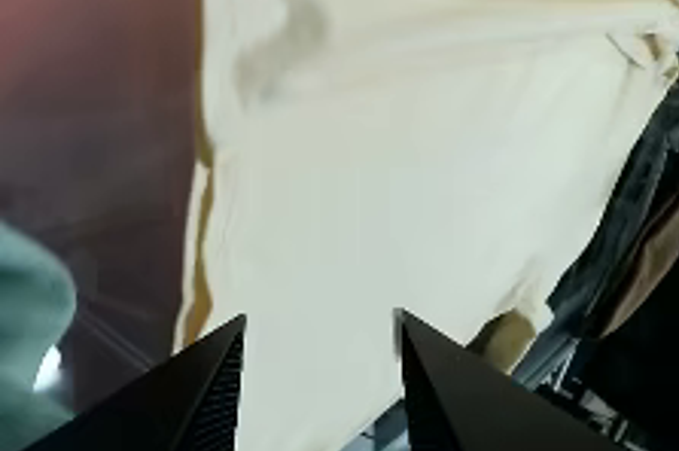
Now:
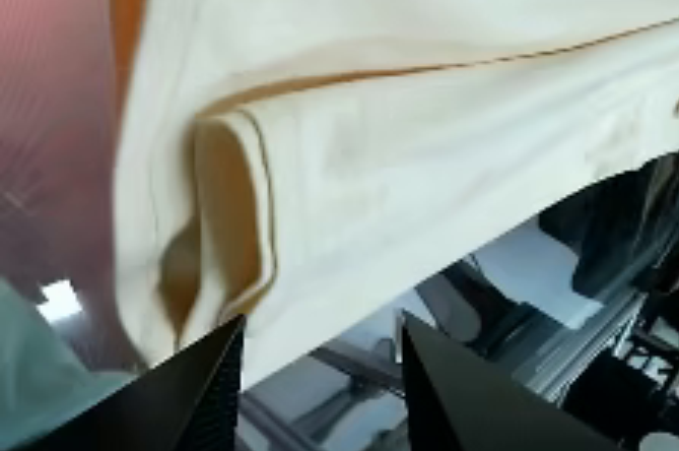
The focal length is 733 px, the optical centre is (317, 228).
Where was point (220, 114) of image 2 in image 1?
moved
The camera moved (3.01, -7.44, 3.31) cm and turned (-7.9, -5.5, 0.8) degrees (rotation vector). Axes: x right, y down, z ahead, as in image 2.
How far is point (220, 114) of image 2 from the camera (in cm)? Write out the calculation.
Match in image 1: it moved, so can't triangulate
Estimated depth ≈ 18.6 cm
